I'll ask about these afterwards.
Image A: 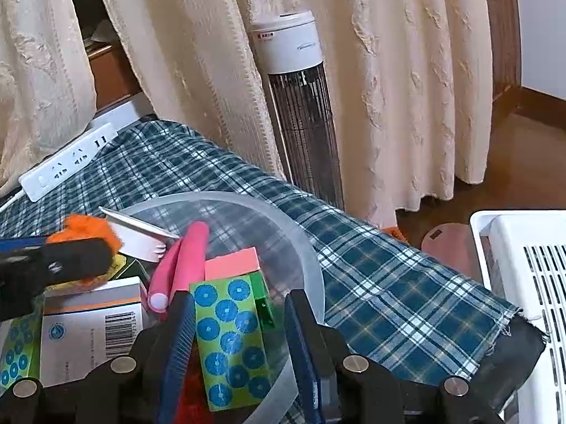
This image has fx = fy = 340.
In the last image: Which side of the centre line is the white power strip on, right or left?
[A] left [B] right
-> [A] left
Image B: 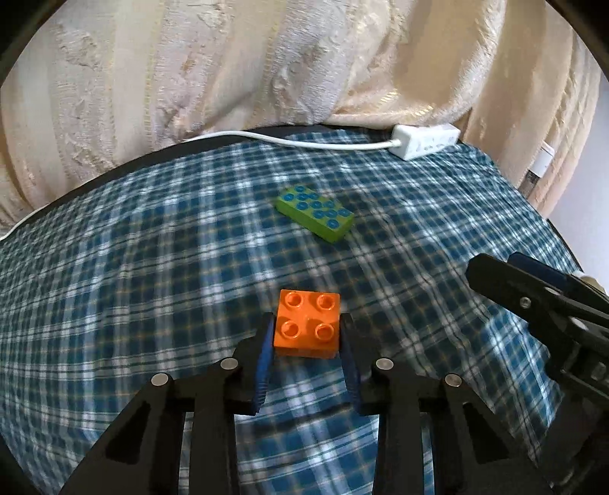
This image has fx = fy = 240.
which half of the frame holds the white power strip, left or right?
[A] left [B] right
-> [B] right
